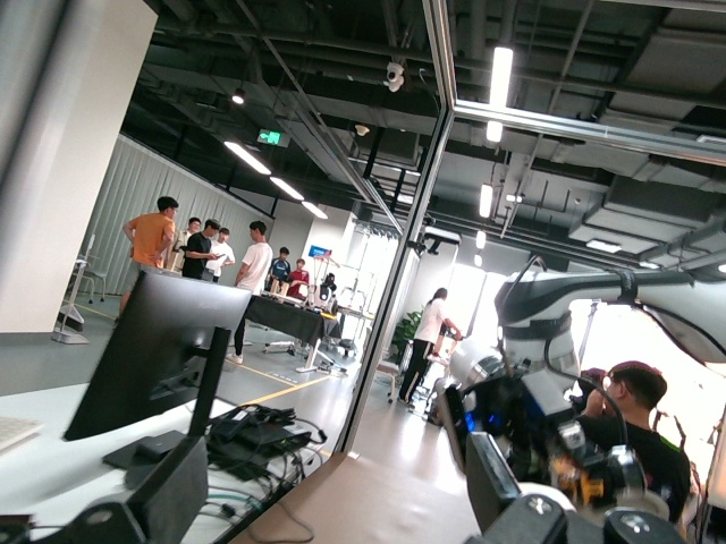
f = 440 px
**Question:** What distance separates the spot at (x=462, y=404) from the camera? [m] No need to be exact.
**Answer:** About 0.51 m

**Question:** Between the spot at (x=212, y=506) and the spot at (x=405, y=478), which is at greater depth?
**Answer:** The spot at (x=405, y=478)

**Question:** How far is the spot at (x=28, y=510) from where the picture was taken? [m] No need to be exact.
**Answer:** About 0.70 m

